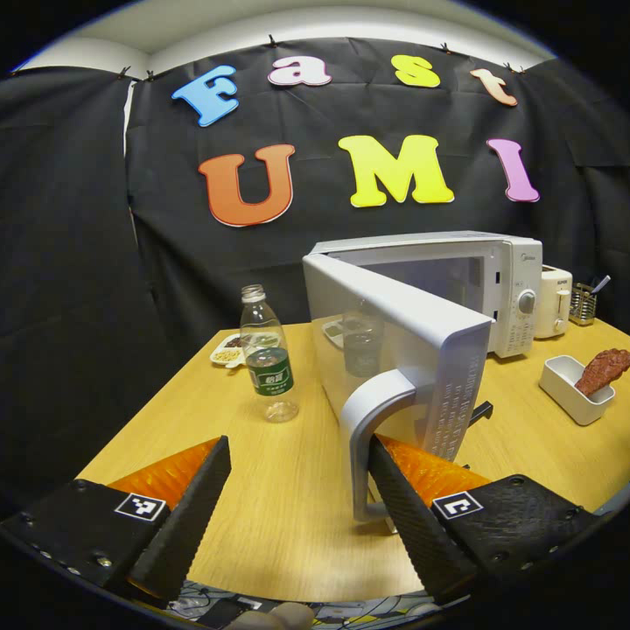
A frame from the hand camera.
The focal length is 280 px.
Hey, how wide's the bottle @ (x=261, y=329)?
5.7 centimetres wide.
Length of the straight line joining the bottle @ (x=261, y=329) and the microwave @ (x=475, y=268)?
38.0 centimetres or so.
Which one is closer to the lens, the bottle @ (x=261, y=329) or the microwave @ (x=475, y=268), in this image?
The bottle sits closer.
